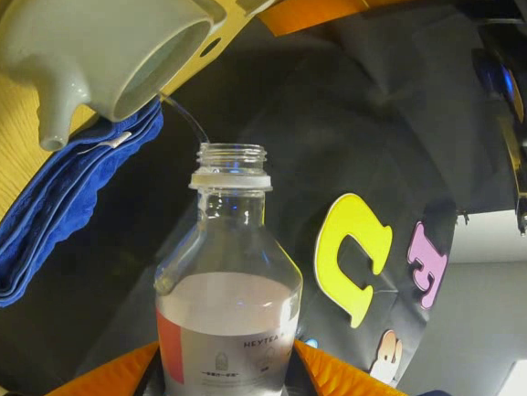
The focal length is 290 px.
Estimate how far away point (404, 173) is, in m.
0.67
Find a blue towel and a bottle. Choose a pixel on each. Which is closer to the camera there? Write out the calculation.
Blue towel: at (49, 212), depth ≈ 22.5 cm
Bottle: at (227, 283), depth ≈ 9.2 cm
Compare the depths: 9.2 < 22.5
Answer: bottle
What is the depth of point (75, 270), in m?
0.42
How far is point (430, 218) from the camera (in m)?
0.76
